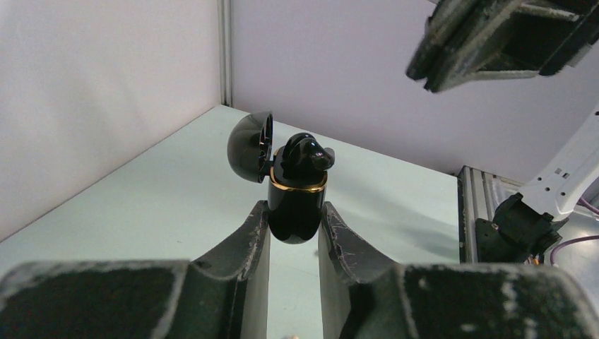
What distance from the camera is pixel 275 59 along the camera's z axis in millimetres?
857

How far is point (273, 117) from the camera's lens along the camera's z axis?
95.9 centimetres

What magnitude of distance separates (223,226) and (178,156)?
0.814 feet

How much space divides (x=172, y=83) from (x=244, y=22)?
270 mm

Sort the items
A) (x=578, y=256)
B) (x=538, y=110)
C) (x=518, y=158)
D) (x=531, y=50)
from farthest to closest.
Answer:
(x=518, y=158) → (x=538, y=110) → (x=578, y=256) → (x=531, y=50)

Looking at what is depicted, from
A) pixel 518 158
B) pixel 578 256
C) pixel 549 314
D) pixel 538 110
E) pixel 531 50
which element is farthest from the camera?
pixel 518 158

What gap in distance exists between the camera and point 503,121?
72.2 cm

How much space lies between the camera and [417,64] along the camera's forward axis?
0.301 ft

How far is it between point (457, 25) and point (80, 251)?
58.8 centimetres

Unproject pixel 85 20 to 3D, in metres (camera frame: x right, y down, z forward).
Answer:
(-0.363, -0.250, 0.505)

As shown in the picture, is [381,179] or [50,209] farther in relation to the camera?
[381,179]

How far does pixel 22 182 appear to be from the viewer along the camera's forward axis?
0.49 meters

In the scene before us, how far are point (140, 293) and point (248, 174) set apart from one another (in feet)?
0.27

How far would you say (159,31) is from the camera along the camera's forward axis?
654mm

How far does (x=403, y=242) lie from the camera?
579mm

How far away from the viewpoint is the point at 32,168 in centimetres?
49.4

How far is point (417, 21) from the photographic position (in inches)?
26.78

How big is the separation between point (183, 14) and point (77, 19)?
25.6 cm

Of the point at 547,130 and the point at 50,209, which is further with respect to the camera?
the point at 547,130

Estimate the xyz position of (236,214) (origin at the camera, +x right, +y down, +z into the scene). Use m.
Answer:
(-0.126, 0.086, 0.584)

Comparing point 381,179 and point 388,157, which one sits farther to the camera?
point 388,157

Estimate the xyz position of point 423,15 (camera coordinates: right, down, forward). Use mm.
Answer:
(270, -343, 669)

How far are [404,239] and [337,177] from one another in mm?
206
